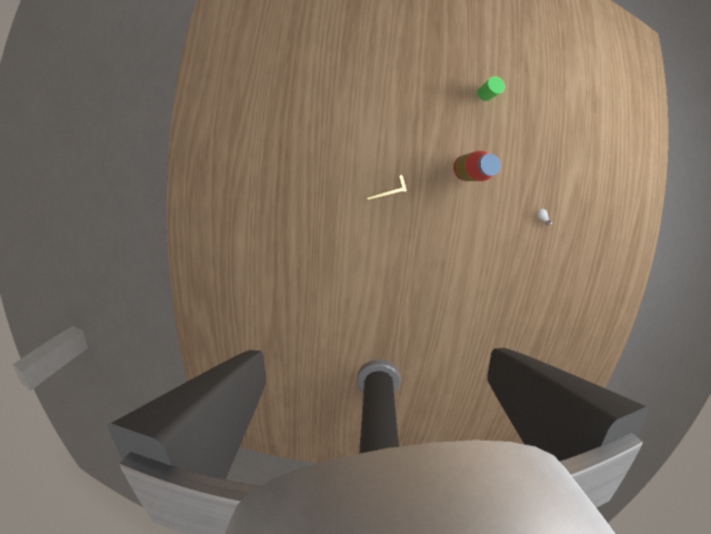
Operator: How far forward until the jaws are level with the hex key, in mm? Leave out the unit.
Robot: 382
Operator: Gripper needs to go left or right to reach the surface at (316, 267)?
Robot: left
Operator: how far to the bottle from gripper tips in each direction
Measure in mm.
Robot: 157 to the right, 149 up, 276 forward
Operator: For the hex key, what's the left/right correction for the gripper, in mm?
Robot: 46 to the right
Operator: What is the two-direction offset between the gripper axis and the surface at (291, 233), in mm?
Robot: 128 to the left, 50 up
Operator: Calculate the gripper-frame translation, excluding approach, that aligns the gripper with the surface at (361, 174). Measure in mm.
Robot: 3 to the left, 150 up
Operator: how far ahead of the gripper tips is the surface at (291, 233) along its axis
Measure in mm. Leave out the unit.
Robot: 408
